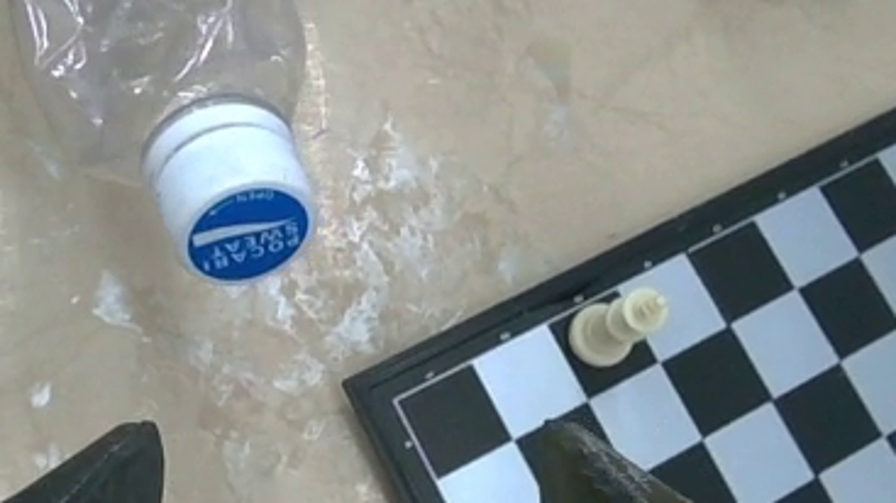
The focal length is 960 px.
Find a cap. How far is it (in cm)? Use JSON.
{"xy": [223, 167], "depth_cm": 17.9}
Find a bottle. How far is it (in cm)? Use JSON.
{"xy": [162, 45], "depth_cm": 19.6}
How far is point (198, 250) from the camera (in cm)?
18.4
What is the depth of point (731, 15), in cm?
46.1
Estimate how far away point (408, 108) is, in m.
0.431
